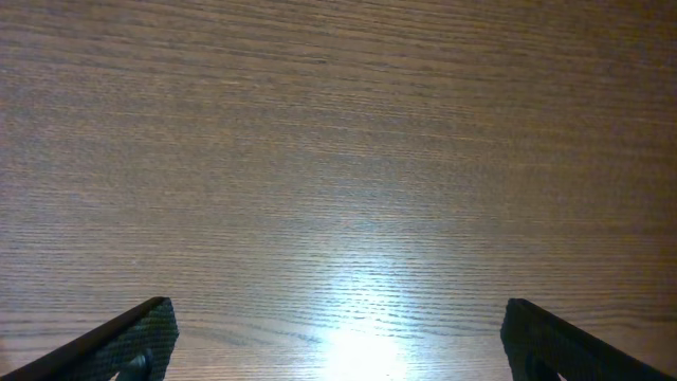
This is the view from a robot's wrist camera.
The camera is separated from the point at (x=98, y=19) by one hundred sixty-four millimetres.
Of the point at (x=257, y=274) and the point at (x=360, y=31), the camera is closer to the point at (x=360, y=31).
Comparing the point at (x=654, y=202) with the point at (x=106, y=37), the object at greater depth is the point at (x=654, y=202).
